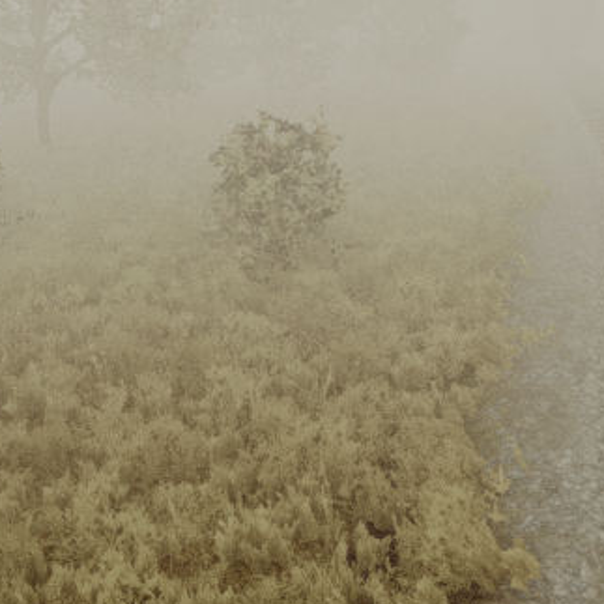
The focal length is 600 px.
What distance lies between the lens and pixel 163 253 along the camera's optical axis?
936 centimetres

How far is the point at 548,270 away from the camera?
8744 millimetres

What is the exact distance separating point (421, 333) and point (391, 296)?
61 centimetres

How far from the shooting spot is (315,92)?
29.4m

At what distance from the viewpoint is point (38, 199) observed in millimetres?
12594

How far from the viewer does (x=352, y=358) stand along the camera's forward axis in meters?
7.01

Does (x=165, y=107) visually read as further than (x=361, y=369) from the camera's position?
Yes

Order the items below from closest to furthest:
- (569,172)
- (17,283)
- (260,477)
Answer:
(260,477) < (17,283) < (569,172)

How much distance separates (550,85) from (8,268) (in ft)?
93.9

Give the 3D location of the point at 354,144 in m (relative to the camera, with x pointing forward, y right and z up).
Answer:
(17.00, 1.43, 4.53)

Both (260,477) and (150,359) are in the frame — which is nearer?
(260,477)

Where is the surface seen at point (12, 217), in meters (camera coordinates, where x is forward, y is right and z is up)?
(10.99, -5.72, 1.66)

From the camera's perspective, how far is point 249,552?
4653 millimetres

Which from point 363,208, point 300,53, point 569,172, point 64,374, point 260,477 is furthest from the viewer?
point 300,53

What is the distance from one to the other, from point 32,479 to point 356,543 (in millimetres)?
2808

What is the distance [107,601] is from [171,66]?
56.3ft

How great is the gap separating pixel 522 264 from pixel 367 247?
243cm

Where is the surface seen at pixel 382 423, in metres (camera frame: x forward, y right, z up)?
(5.91, 0.69, -1.08)

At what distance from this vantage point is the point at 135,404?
240 inches

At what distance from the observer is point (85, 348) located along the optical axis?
7.17 m

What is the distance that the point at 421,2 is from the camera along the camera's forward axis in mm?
28116

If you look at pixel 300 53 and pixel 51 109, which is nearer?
pixel 300 53
